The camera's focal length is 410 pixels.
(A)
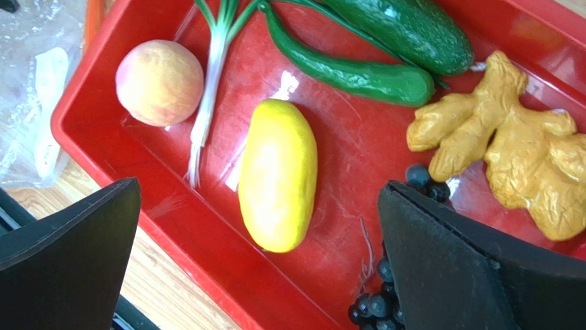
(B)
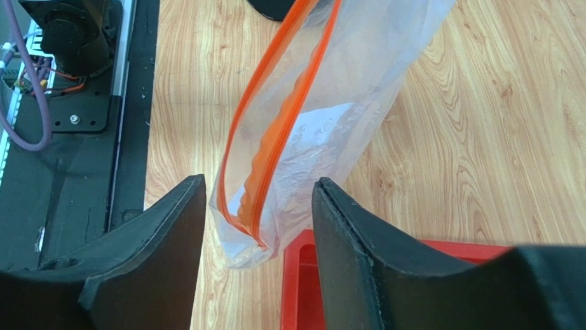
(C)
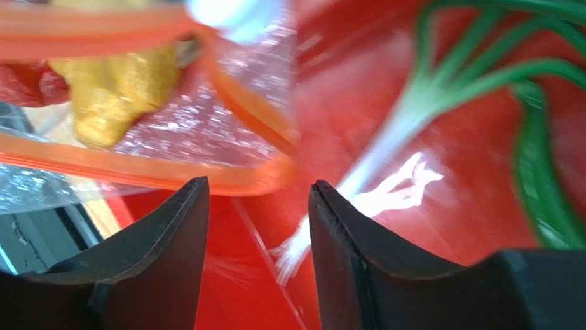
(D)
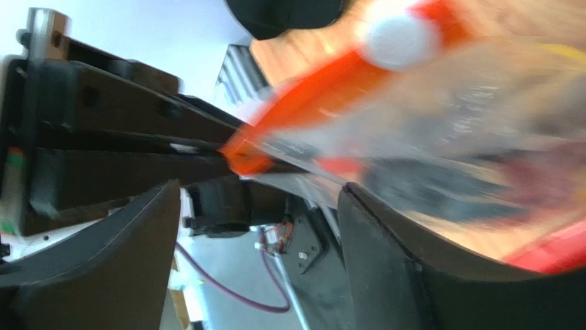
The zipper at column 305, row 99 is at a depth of fourteen centimetres.
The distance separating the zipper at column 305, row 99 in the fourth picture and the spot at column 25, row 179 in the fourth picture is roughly ten centimetres.
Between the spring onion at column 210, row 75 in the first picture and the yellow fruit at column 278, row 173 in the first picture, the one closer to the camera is the yellow fruit.
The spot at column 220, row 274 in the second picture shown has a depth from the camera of forty-three centimetres.
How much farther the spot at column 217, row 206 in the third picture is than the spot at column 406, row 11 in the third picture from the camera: seven centimetres.
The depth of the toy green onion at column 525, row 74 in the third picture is eighteen centimetres.
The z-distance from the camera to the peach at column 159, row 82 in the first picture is thirty-two centimetres.
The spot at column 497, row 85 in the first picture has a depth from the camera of thirty centimetres.
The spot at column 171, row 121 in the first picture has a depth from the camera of thirty-five centimetres.
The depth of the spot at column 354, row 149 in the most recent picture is sixteen centimetres.
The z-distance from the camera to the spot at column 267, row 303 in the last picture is sixty-four centimetres.
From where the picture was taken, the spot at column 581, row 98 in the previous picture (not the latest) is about eighteen centimetres away.
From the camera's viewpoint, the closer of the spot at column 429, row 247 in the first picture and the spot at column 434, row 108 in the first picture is the spot at column 429, row 247 in the first picture.
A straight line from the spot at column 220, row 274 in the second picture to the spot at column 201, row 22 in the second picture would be thirty-three centimetres long.
